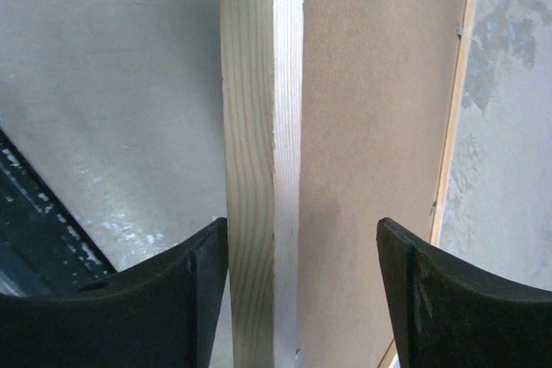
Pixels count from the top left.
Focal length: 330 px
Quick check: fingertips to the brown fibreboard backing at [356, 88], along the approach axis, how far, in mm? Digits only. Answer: 68
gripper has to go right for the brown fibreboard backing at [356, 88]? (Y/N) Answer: Y.
